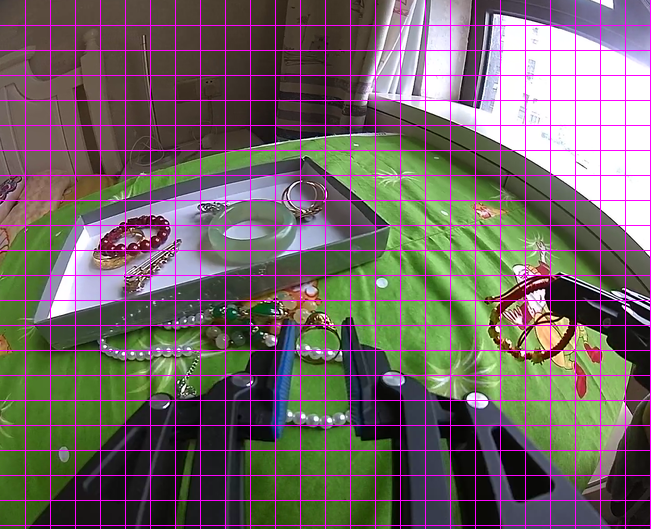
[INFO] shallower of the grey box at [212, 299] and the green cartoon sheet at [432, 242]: the grey box
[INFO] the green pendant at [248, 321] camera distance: 167 mm
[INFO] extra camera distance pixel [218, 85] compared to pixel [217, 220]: 594 mm
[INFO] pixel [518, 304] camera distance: 204 mm
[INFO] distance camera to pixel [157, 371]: 145 mm
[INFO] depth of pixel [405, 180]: 361 mm
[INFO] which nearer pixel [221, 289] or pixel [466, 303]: pixel [221, 289]
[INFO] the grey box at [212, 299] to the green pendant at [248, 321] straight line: 31 mm
